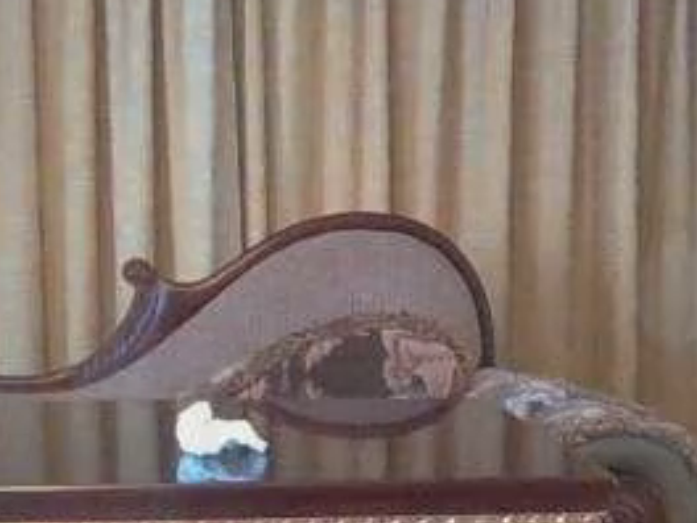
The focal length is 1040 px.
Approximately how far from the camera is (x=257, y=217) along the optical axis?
2.91 meters

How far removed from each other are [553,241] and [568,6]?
0.66 meters

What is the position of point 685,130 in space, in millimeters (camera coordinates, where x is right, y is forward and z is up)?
(985, 3073, 376)

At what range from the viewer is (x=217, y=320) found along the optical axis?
2.34 meters

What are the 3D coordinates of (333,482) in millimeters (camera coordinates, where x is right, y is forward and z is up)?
(-11, 778, -169)

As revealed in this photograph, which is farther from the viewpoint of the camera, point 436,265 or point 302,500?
point 436,265

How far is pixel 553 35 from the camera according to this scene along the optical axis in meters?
3.01

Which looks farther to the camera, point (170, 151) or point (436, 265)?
point (170, 151)

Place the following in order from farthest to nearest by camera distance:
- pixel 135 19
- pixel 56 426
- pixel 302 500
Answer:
pixel 135 19 > pixel 56 426 > pixel 302 500

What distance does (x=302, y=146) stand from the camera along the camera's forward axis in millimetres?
2960

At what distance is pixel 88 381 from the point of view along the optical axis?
2.30 metres

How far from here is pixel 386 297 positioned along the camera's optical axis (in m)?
2.33

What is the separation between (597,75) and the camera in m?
3.03

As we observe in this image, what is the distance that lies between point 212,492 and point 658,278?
2.51 m

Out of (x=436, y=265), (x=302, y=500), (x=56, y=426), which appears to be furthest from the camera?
(x=436, y=265)

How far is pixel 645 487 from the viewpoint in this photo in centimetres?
154.4

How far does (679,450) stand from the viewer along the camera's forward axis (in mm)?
1546

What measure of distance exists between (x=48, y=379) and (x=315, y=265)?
0.66 m

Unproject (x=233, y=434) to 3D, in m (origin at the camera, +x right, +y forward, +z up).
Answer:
(-0.095, 0.851, -0.145)

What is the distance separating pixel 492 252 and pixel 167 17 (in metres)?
1.10

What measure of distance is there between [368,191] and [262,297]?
709mm

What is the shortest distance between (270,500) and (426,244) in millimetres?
1668
